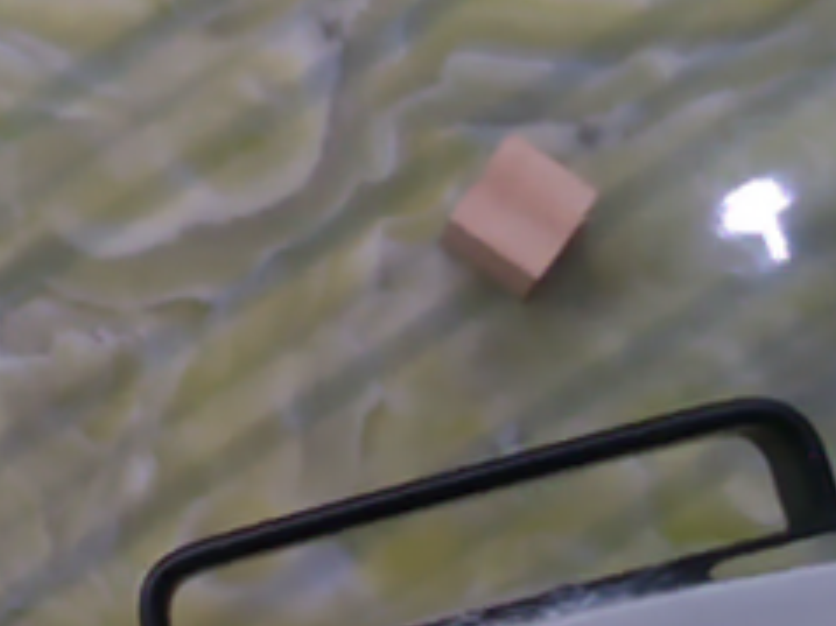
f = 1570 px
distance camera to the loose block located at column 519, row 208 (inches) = 17
